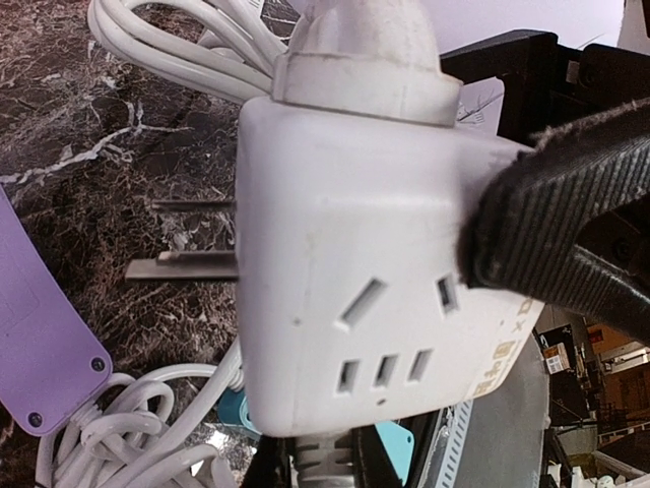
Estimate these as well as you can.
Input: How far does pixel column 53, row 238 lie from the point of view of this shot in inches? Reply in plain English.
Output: Roughly 6.1 in from the viewpoint.
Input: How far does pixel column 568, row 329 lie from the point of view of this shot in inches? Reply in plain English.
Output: Roughly 113.9 in from the viewpoint.
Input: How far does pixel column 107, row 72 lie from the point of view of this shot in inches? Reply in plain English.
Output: Roughly 8.3 in from the viewpoint.
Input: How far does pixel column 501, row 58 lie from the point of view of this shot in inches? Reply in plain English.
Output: Roughly 3.5 in from the viewpoint.
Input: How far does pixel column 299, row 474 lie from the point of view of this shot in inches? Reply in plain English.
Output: Roughly 2.8 in from the viewpoint.
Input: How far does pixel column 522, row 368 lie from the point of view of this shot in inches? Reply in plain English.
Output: Roughly 22.5 in from the viewpoint.
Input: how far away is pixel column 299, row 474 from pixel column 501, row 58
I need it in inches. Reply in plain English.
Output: Around 5.1 in.
